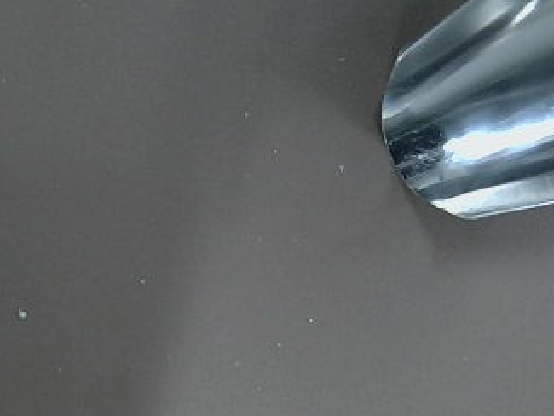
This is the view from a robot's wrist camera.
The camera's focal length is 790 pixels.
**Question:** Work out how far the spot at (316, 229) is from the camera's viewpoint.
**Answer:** 322 mm.

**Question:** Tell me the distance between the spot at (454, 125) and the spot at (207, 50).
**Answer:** 102 mm.

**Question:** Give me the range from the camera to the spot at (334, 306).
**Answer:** 321 mm.

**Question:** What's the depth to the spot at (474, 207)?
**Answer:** 314 mm.

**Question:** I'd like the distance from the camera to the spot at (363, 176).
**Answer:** 323 mm.

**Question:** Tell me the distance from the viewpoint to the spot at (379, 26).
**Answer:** 325 mm.

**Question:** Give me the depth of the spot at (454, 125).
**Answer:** 313 mm.

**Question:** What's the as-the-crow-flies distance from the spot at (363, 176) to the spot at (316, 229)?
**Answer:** 29 mm.

